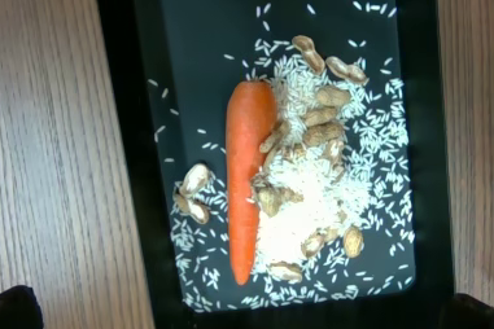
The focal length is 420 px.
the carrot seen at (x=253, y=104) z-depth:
25.5 centimeters.
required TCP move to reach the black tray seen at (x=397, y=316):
Right 11.0 centimeters, down 15.5 centimeters and forward 14.7 centimeters.
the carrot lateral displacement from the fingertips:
Right 0.8 centimeters.
